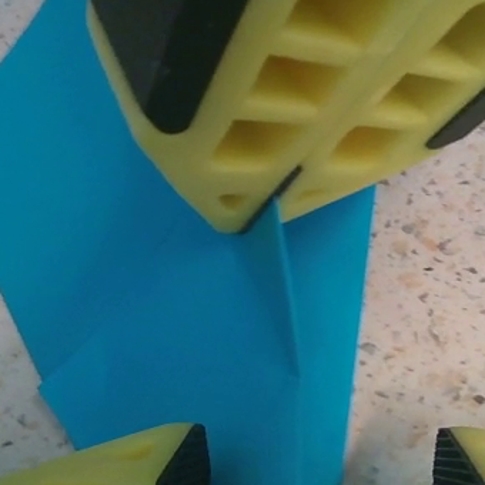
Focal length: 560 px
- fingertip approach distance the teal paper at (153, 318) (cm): 3.7
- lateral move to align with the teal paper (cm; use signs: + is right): -3.8
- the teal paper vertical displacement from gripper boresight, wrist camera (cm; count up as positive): +0.2
